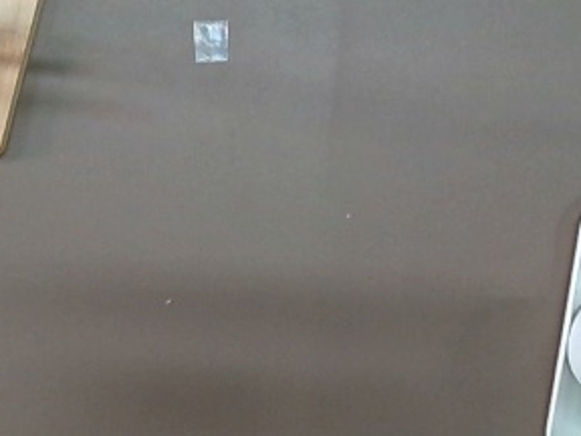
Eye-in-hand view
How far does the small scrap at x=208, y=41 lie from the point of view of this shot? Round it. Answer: around 56 centimetres
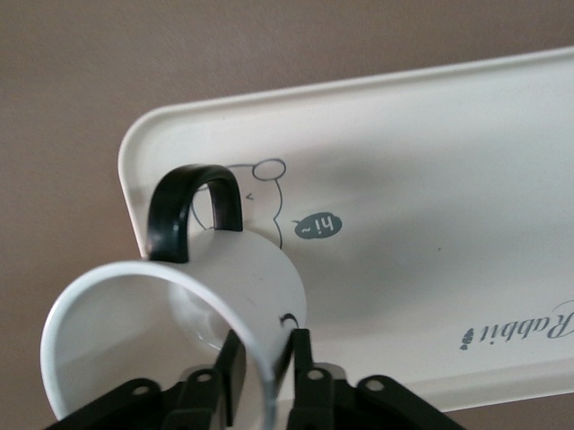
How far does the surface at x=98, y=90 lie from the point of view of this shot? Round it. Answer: around 19 centimetres
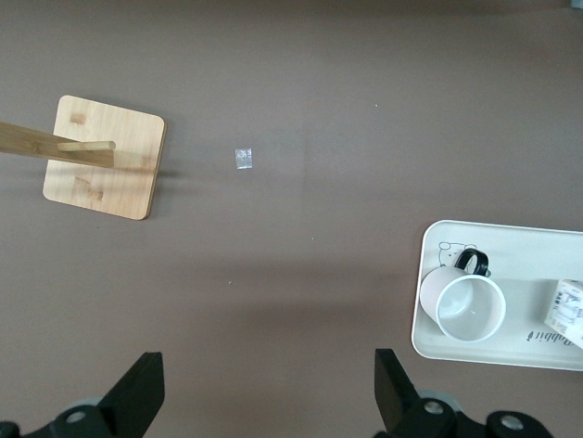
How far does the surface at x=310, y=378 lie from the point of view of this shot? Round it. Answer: around 57 centimetres
